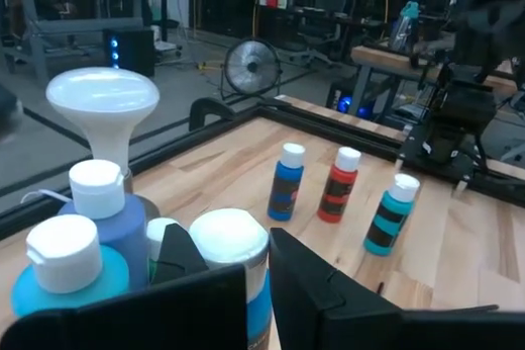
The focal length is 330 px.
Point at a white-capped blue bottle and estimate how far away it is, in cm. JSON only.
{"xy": [110, 206], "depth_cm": 18.0}
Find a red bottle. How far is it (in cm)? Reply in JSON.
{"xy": [343, 175], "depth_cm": 39.9}
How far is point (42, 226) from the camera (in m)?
0.14
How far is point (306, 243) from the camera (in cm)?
39.7
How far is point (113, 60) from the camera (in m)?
3.37
